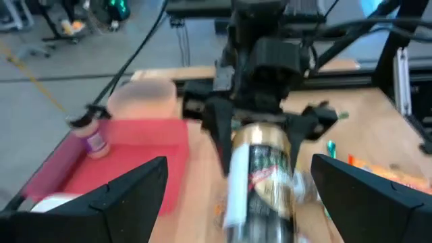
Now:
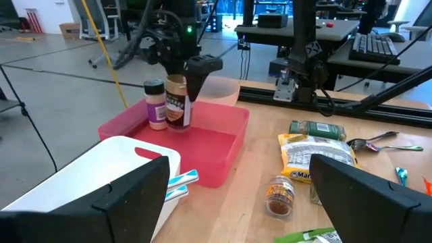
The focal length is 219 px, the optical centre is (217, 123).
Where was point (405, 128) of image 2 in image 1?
[335, 93]
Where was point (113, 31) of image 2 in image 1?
[25, 16]
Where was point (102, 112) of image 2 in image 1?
[46, 118]
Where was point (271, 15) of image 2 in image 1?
out of view
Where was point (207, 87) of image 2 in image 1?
[142, 92]
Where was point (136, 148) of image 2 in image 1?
hidden
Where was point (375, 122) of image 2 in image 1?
[310, 93]
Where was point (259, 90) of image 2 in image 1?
[198, 81]
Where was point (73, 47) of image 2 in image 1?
out of view
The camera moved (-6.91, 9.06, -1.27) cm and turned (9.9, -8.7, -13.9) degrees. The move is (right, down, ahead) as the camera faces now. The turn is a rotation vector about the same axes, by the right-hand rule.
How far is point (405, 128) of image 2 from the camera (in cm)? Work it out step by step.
Same point in image 1: (335, 93)
Lens distortion: small
Corrected for the turn = (335, 93) rotated by (-9.9, 8.7, 13.9) degrees = (382, 166)
Disparity in y = 166 - 128 = 38 px
Pixels from centre = 166 - 123 = 43 px
Depth = (focal length * move down - pixels from centre * move ahead) / disparity = (219 * 9.06 - 43 * (-1.27)) / 38 = (1984.14 - (-54.61)) / 38 = 2038.75 / 38 = 53.7 cm
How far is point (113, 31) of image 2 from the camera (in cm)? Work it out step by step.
Same point in image 1: (25, 16)
Lens distortion: small
Corrected for the turn = (25, 16) rotated by (-9.9, 8.7, 13.9) degrees = (109, 36)
Disparity in y = 36 - 31 = 5 px, too small to triangulate
Depth by eye: about 368.0 cm
